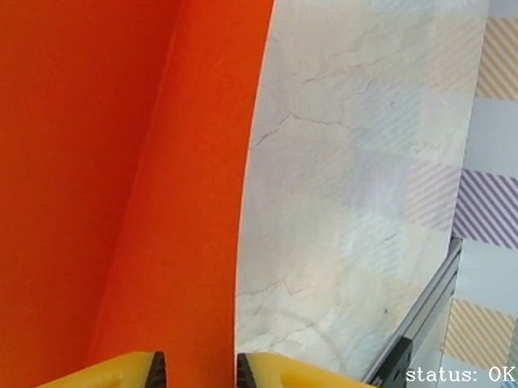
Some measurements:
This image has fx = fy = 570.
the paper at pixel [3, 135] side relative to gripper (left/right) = left
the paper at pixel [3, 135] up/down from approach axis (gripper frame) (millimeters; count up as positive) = +20
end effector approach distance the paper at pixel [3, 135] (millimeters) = 56
